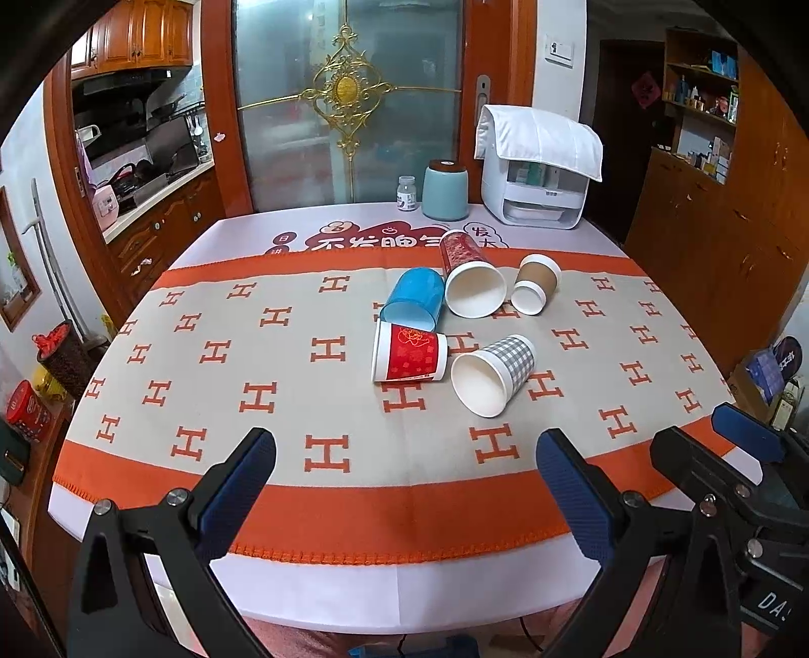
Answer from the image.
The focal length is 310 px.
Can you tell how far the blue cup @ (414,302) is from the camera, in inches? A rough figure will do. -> 15 in, roughly.
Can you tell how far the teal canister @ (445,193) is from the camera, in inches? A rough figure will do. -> 26 in, roughly.
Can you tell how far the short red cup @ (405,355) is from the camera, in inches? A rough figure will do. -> 13 in, roughly.
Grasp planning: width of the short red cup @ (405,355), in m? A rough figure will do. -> It's about 0.08 m across.
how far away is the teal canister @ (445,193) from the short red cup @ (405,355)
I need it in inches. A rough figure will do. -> Around 19 in.
